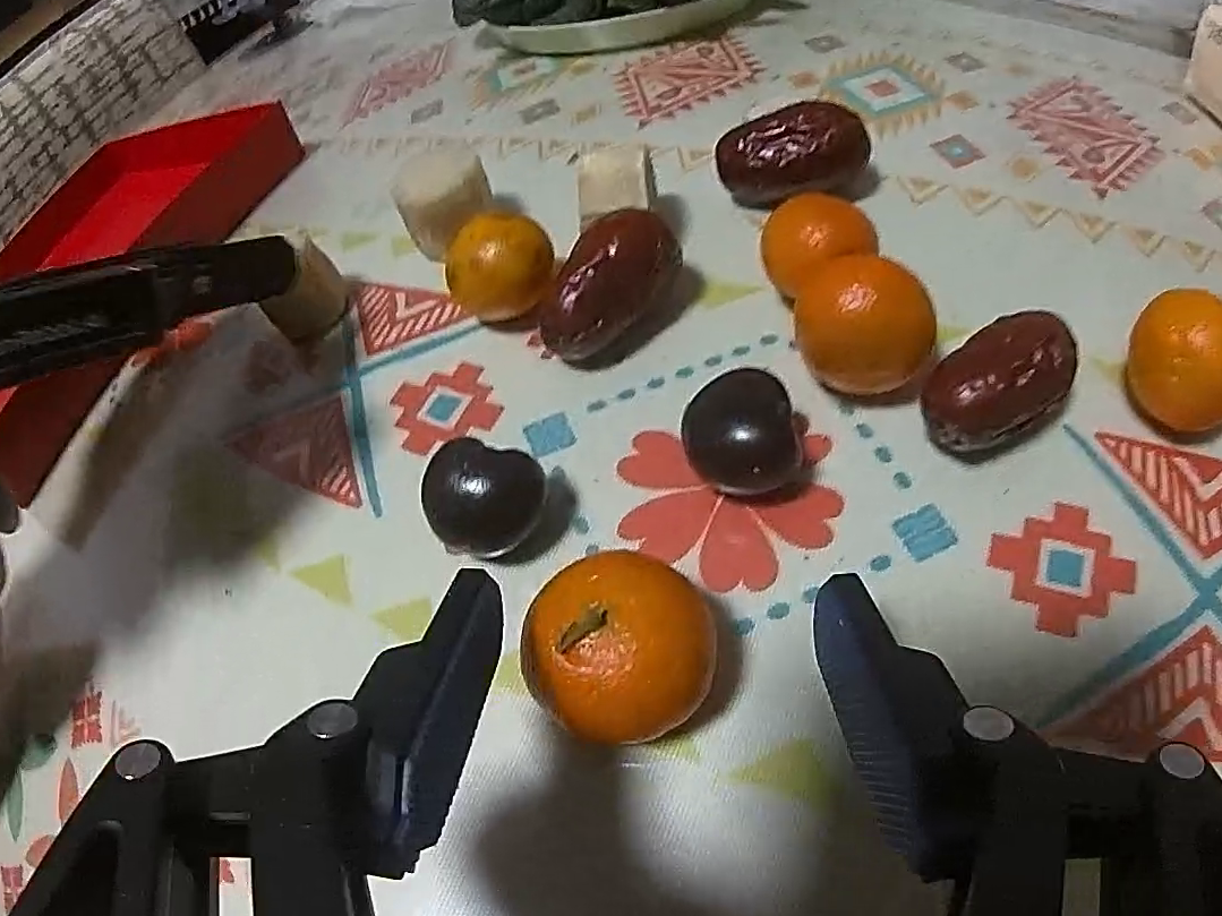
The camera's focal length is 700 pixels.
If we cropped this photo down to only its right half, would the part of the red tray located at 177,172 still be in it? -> no
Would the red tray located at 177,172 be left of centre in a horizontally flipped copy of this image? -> no
